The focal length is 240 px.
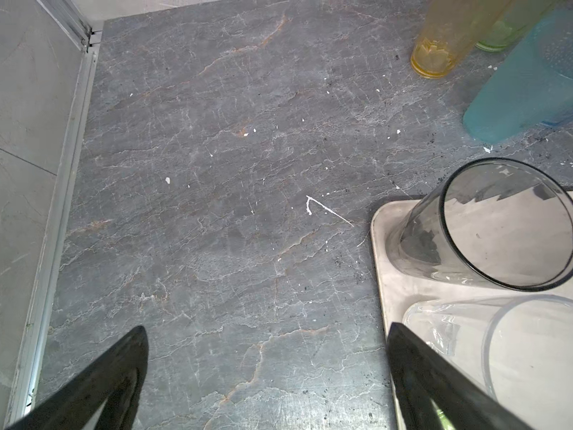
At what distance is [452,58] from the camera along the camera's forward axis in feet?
1.091

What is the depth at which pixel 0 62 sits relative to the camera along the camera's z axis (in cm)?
31.3

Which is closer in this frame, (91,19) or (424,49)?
(424,49)

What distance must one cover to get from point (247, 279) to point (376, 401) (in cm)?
18.2

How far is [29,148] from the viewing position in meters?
0.351

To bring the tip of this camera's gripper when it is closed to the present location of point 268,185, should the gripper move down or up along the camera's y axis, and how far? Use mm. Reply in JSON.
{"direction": "up", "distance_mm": 86}

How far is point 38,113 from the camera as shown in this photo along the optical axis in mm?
366

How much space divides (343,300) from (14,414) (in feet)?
1.464

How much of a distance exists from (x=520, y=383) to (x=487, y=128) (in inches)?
10.42

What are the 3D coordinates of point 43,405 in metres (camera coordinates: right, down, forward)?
(-0.061, 0.044, 0.058)

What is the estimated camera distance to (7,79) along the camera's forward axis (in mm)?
322

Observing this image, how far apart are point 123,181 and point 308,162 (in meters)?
0.272

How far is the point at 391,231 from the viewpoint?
29.7 cm

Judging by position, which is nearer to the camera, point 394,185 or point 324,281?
point 324,281

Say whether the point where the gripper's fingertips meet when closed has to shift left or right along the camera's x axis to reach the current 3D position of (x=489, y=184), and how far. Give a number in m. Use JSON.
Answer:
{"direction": "right", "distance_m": 0.164}

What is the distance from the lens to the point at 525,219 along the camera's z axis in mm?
195

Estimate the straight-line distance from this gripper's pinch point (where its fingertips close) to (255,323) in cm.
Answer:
20.9

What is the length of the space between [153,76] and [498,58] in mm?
539

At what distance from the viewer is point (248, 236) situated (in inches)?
12.37

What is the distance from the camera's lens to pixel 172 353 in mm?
284

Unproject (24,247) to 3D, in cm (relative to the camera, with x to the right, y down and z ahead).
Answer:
(-40.2, 4.7, 34.1)

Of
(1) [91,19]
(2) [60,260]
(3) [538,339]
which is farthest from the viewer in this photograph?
(1) [91,19]

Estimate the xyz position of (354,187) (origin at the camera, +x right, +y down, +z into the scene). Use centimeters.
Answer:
(8.8, -3.5, 32.6)

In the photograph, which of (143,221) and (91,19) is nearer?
(143,221)

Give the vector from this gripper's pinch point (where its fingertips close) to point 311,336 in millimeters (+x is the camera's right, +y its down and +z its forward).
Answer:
(36, 82, 189)

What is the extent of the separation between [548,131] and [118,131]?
61.4 centimetres

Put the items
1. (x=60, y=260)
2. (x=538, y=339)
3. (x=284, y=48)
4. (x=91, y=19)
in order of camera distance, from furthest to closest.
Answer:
(x=91, y=19), (x=284, y=48), (x=60, y=260), (x=538, y=339)
